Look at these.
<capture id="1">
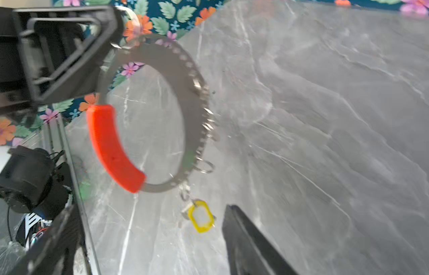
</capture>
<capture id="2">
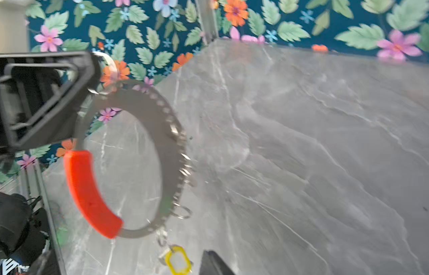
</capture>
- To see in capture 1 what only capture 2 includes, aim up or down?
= up
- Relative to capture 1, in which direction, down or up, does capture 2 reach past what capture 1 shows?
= up
